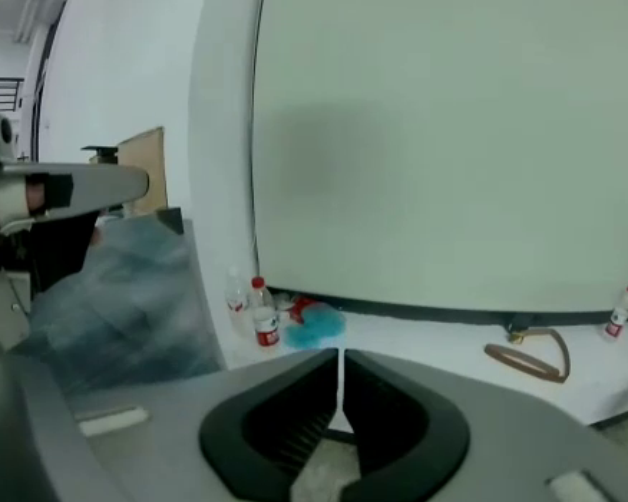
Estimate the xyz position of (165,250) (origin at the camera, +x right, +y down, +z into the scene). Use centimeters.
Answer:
(-31.7, 0.0, 42.4)

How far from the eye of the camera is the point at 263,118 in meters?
0.57

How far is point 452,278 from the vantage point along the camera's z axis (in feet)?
1.75

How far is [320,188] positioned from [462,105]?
0.43 meters

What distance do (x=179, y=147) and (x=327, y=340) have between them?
2.115ft

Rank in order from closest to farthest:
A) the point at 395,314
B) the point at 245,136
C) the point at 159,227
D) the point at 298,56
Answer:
1. the point at 159,227
2. the point at 298,56
3. the point at 245,136
4. the point at 395,314

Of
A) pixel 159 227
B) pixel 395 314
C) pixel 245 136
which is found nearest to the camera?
pixel 159 227

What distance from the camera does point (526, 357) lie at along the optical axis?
0.41 metres

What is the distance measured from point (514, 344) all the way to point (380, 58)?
0.92 meters

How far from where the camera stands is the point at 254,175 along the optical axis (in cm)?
63.8

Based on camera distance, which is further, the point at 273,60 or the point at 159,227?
the point at 273,60

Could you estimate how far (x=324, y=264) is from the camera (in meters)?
0.65

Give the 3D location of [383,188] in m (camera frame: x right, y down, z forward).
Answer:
(0.177, -0.162, 0.525)

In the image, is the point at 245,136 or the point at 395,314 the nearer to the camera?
the point at 245,136

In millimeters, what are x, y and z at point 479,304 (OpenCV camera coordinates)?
(486, 165, 524)

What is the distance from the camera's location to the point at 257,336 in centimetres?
57.0

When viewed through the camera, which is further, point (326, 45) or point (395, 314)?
point (395, 314)

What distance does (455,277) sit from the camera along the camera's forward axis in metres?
0.53

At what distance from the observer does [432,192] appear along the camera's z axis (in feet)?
1.59

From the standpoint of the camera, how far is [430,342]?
1.898ft

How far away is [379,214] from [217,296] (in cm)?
49.8

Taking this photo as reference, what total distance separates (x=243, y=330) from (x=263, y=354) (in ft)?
0.34

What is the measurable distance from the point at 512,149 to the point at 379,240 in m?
0.43
